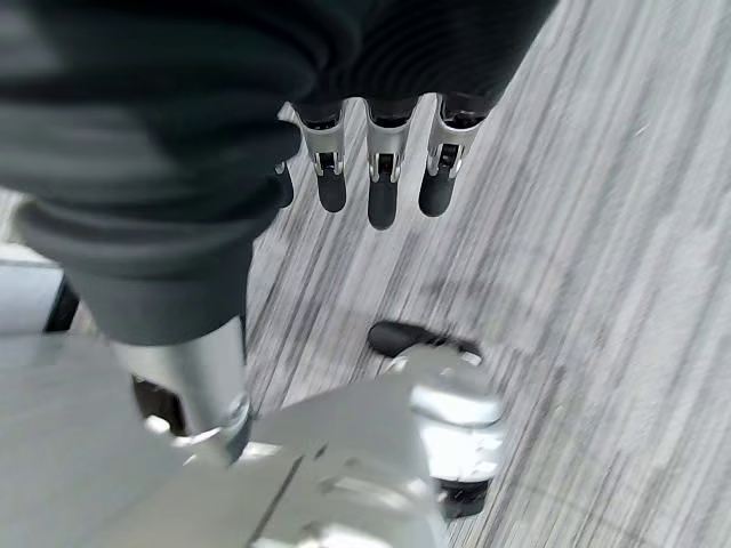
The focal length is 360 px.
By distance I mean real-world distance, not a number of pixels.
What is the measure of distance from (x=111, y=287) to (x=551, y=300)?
0.65m

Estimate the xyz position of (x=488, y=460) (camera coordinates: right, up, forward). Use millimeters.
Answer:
(122, -148, 316)

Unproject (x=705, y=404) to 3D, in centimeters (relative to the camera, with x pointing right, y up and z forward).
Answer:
(56.6, -18.0, 56.6)

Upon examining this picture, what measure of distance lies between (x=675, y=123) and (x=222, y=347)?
782 mm

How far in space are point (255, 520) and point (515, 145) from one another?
65.1 centimetres

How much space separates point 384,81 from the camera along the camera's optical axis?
69 mm

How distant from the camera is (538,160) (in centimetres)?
59.5

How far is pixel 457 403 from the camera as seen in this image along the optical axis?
0.30 meters

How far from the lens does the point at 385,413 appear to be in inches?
8.89

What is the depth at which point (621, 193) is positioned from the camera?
1.885 feet

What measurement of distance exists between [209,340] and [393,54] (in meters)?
0.06

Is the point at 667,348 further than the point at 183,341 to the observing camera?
Yes

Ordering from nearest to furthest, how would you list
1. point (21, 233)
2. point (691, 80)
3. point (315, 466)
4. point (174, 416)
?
point (21, 233) → point (174, 416) → point (315, 466) → point (691, 80)

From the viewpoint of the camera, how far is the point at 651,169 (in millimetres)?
569

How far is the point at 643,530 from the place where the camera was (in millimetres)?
582

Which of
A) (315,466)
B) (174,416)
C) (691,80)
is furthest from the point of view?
(691,80)

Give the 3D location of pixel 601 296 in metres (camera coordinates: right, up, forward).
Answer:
(0.408, -0.008, 0.584)

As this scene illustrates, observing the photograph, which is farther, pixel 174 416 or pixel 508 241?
pixel 508 241

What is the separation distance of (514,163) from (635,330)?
0.33 meters

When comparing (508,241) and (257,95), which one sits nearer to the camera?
(257,95)

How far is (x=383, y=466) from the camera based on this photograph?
165mm

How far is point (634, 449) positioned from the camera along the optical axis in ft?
1.91

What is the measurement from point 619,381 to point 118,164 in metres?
0.73
